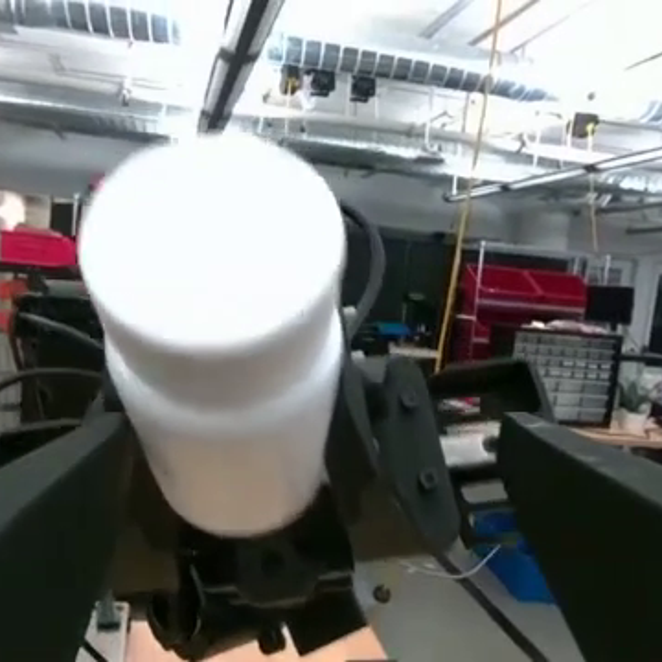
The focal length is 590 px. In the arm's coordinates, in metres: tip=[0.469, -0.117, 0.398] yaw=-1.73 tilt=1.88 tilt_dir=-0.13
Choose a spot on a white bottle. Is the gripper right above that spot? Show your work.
White bottle: at (212, 236)
Where the gripper would land: (309, 453)
Offset right in the image ~ -0.018 m
Offset up in the image ~ -0.031 m (measured in the arm's xy plane; from this camera angle, the point appears above the landing spot)
Image right, in the arm's axes = (cos(yaw), sin(yaw)) = (cos(-1.73), sin(-1.73)) = (-0.159, -0.987)
Image up, in the arm's axes = (-sin(yaw), cos(yaw)) = (0.987, -0.159)
Move = offset right * image right + offset up * image up = -0.018 * (-0.159, -0.987) + (-0.031) * (0.987, -0.159) = (-0.028, 0.023) m
Target = tip + move = (0.469, -0.117) + (-0.028, 0.023) = (0.441, -0.094) m
Distance to move = sqrt((-0.028)**2 + 0.023**2) = 0.036 m
Lined up (within 0.02 m)? 0.036 >= 0.02, so no
